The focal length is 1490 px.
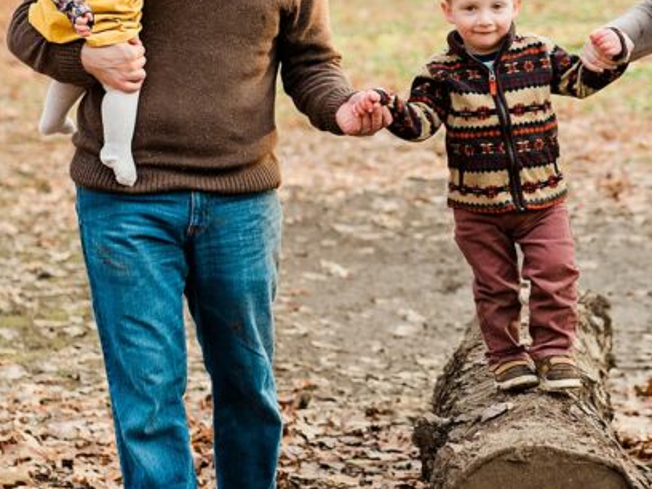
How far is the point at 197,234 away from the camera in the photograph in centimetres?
458

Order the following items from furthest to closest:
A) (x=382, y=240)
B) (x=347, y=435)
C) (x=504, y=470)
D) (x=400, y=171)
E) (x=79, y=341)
(x=400, y=171)
(x=382, y=240)
(x=79, y=341)
(x=347, y=435)
(x=504, y=470)

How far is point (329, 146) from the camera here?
13.1m

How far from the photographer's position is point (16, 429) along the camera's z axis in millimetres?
6585

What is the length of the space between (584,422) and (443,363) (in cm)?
321

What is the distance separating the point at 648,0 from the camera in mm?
4632

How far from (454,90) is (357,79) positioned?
11.6 m

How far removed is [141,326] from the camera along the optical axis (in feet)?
15.0

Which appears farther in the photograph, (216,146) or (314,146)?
(314,146)

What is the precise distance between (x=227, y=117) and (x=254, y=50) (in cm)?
22

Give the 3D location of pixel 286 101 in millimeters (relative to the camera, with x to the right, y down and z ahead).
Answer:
(-397, -1464, 15308)

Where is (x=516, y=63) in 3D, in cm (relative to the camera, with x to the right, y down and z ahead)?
(56, -53, 433)

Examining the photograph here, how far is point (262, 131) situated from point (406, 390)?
107 inches

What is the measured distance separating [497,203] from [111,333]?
1.22 metres

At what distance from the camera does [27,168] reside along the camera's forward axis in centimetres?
1207

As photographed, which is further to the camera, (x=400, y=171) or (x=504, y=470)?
(x=400, y=171)

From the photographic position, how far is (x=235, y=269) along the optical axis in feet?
15.2

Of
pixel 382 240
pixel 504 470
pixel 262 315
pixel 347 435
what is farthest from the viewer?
pixel 382 240

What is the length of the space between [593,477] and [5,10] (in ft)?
62.8

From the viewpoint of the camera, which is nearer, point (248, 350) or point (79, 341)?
point (248, 350)

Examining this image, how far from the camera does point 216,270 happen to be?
4.63 metres

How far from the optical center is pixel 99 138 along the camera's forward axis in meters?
4.50

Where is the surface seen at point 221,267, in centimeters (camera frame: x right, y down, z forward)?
(-32, 7, 462)
